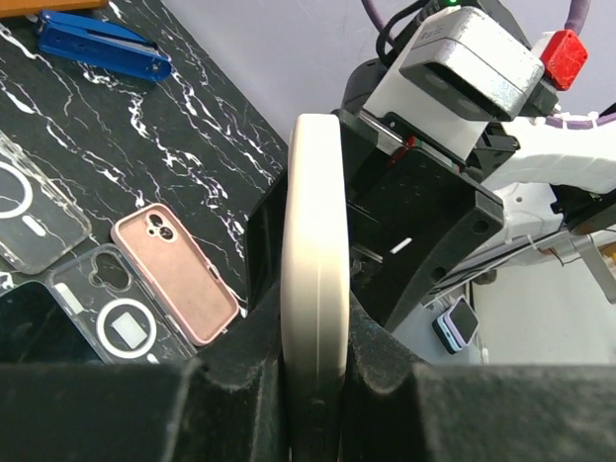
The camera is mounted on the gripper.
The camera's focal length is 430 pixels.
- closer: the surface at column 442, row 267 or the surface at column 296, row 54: the surface at column 442, row 267
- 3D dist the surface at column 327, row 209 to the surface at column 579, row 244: 32.0 in
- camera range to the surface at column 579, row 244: 29.1 in
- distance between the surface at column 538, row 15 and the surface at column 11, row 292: 27.7 in
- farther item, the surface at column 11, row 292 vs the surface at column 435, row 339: the surface at column 435, row 339
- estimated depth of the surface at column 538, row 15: 23.2 in
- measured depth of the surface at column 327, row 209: 3.3 in
